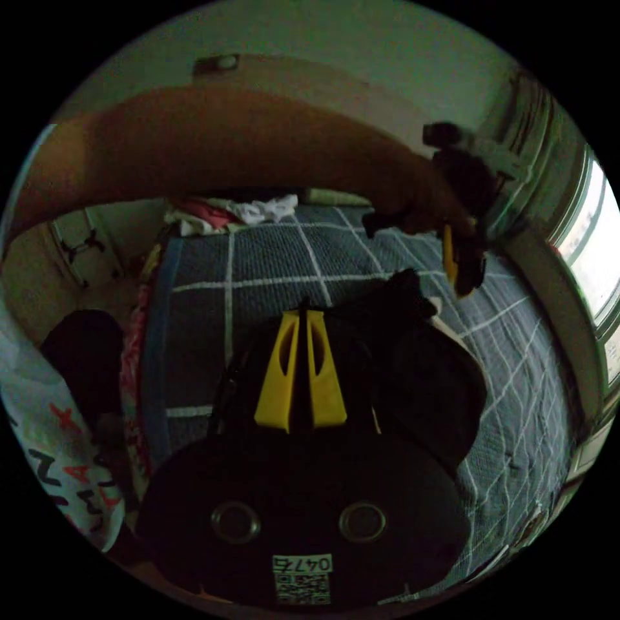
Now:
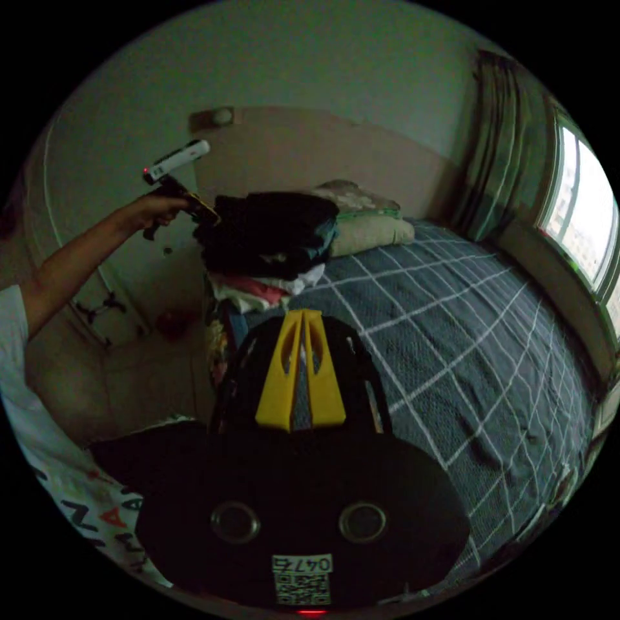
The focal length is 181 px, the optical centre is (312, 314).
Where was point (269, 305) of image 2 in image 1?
[212, 229]
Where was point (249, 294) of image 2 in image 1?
[196, 216]
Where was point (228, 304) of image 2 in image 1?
[175, 228]
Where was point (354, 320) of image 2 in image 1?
[312, 264]
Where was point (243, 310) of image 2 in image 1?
[184, 232]
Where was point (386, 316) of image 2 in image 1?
[357, 268]
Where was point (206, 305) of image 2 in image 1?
[158, 231]
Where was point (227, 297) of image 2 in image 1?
[176, 221]
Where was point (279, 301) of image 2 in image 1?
[225, 226]
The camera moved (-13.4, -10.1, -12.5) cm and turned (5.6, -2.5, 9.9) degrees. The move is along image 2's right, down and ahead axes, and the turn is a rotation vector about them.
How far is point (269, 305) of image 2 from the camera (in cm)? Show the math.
In image 1: (212, 229)
Lens distortion: too large to triangulate
Depth: about 54.4 cm
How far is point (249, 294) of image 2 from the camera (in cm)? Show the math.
In image 1: (196, 216)
Lens distortion: too large to triangulate
Depth: about 54.2 cm
